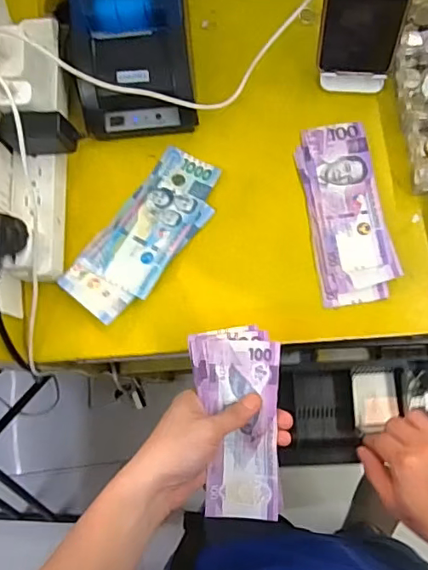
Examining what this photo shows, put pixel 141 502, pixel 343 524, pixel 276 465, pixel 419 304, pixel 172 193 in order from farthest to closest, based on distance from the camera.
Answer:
pixel 343 524 > pixel 172 193 > pixel 419 304 > pixel 276 465 > pixel 141 502

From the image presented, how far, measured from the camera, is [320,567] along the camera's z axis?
17.73 inches

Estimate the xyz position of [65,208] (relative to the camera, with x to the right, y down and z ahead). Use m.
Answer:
(-0.154, -0.079, 0.584)

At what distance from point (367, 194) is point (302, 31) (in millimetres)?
189

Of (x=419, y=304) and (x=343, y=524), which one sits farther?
(x=343, y=524)

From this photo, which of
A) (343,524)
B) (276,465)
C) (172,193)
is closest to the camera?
(276,465)

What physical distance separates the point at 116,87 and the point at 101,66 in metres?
0.023

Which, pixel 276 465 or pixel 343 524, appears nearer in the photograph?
pixel 276 465

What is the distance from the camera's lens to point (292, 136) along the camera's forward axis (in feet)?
1.907

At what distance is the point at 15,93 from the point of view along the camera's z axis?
0.517 metres

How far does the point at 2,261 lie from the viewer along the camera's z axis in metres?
0.496

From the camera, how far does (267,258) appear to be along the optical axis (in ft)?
1.821

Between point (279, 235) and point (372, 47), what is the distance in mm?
267

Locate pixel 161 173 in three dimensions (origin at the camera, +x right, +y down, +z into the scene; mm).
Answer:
(-54, -116, 581)

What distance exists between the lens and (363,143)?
1.848ft

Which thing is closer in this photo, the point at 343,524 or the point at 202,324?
the point at 202,324

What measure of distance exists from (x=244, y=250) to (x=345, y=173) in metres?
0.131

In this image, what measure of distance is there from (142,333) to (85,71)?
0.262 meters

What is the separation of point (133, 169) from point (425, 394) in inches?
15.98

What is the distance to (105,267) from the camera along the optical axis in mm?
552

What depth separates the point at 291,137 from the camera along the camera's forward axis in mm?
581

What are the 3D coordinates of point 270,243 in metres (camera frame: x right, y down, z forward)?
(0.059, -0.042, 0.559)

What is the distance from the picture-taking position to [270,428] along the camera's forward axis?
0.468 m
